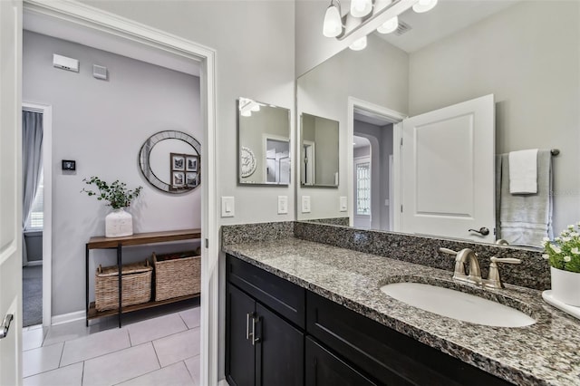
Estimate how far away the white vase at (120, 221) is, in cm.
254.5
